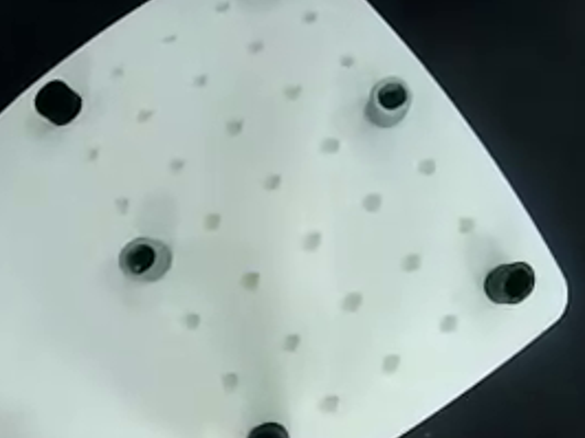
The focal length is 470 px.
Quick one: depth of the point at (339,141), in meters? 0.134 meters
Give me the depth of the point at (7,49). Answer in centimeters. 15.3 centimeters
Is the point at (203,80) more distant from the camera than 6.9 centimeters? yes
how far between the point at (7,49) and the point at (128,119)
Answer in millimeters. 75 millimeters
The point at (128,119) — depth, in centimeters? 13.8 centimeters
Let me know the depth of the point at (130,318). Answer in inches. 5.0 inches
